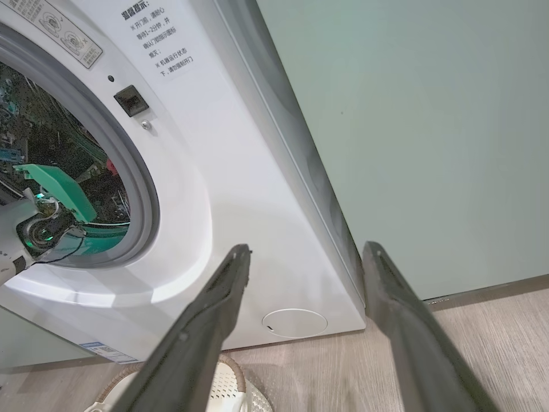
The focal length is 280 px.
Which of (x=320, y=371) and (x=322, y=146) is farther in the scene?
(x=320, y=371)

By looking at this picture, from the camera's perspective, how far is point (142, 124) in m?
0.27

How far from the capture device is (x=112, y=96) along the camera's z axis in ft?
0.84

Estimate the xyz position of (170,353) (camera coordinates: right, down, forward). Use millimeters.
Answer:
(-23, 33, 64)

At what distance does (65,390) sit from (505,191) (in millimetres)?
1098

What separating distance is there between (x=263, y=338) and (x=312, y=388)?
4.67 inches

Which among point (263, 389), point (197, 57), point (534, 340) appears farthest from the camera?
point (263, 389)

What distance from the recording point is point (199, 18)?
0.20 m

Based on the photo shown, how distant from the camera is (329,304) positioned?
42.0 cm

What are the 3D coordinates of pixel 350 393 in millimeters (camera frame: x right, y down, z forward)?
(121, 301, 431)

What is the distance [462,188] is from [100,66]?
0.35 m

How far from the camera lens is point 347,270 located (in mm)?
390

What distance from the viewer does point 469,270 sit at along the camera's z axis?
1.155ft

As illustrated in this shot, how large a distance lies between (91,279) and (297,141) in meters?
0.40

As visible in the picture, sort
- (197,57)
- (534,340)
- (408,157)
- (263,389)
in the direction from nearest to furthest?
(197,57) → (408,157) → (534,340) → (263,389)

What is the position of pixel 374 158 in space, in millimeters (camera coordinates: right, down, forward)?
(96, -45, 257)

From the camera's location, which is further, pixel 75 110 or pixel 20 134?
pixel 20 134

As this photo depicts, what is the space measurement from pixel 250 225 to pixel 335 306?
0.681 ft

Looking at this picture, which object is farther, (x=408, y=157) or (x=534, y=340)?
(x=534, y=340)

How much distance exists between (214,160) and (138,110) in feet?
0.26

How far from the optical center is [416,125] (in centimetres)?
23.3

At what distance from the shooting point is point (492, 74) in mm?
200

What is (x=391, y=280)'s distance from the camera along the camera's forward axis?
0.265 ft
